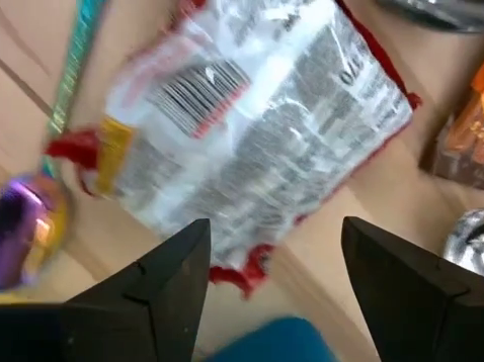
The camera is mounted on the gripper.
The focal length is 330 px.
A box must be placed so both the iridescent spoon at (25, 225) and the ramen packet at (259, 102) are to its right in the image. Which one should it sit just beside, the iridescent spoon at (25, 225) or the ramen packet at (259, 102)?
the iridescent spoon

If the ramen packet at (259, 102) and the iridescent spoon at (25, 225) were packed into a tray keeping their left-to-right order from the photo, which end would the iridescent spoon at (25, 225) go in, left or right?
left

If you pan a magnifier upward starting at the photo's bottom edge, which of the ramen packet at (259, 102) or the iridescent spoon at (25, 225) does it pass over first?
the iridescent spoon

